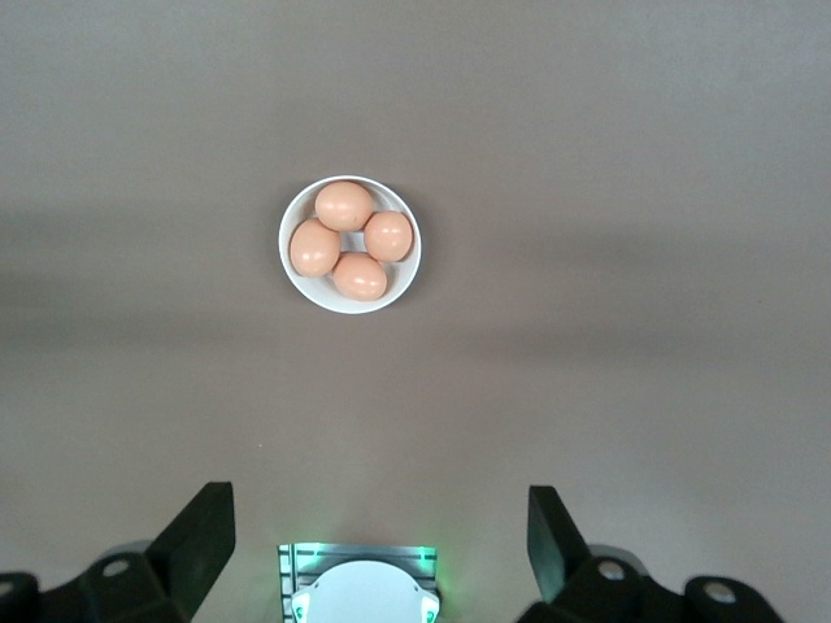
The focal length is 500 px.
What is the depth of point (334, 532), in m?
0.615
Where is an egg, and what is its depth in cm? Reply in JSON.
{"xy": [344, 204], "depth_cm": 40.6}
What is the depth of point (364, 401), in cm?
54.0
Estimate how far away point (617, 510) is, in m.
0.610
